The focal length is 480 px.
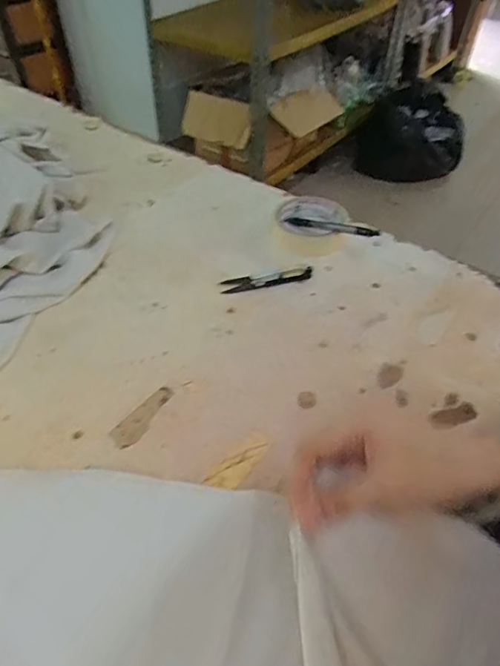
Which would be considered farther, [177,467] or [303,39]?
[303,39]

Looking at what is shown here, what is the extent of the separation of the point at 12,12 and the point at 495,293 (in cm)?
191.8

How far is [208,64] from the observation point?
150.5 cm

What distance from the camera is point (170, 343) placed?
47.0 centimetres

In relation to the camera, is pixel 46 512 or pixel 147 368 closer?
pixel 46 512

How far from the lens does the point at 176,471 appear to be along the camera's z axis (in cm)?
37.6

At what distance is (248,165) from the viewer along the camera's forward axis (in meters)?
1.74

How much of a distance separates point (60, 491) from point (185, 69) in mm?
1566

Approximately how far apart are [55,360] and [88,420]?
8.1 cm

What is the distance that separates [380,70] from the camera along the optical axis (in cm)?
211.7

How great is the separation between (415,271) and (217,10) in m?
1.16

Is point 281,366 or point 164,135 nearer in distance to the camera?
point 281,366

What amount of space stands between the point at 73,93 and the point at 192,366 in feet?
6.21

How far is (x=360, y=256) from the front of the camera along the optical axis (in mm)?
558

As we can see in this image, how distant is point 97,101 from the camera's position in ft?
6.25

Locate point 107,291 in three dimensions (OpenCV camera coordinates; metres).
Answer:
(-0.155, -0.045, 0.520)

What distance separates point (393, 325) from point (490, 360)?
3.74 inches

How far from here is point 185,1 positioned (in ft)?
5.06

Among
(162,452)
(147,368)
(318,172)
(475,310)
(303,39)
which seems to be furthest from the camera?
(318,172)

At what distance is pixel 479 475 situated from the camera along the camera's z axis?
290 millimetres

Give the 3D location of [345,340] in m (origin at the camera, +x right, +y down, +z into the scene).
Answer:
(0.094, 0.008, 0.474)

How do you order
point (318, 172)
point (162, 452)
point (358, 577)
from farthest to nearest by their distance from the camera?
point (318, 172)
point (162, 452)
point (358, 577)

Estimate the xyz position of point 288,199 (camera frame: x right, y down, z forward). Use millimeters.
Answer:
(50, -172, 615)
